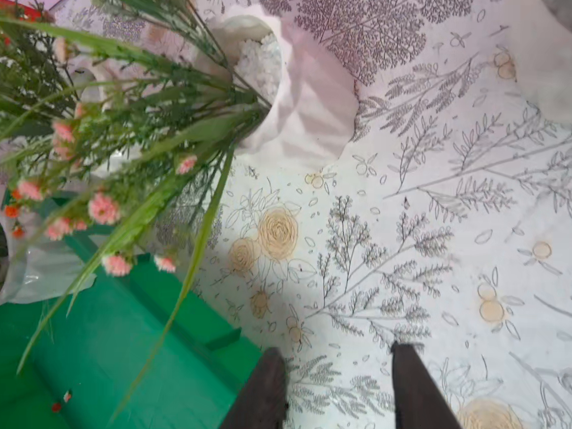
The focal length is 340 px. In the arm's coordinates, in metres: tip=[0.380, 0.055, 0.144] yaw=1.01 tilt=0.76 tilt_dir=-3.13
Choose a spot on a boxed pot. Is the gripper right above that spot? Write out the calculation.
Boxed pot: at (33, 268)
Spot straight below the gripper: (436, 294)
Offset right in the image ≈ -0.357 m
Offset up in the image ≈ 0.000 m
Image right, in the arm's axes = (cos(yaw), sin(yaw)) = (cos(1.01), sin(1.01)) = (0.532, 0.847)
Image up, in the arm's axes = (-sin(yaw), cos(yaw)) = (-0.847, 0.532)
Move = offset right * image right + offset up * image up = -0.357 * (0.532, 0.847) + 0.000 * (-0.847, 0.532) = (-0.190, -0.302) m
Target = tip + move = (0.380, 0.055) + (-0.190, -0.302) = (0.190, -0.247) m
Length of the move = sqrt((-0.190)^2 + (-0.302)^2) = 0.357 m
Lined up (within 0.02 m)? 0.357 >= 0.02, so no
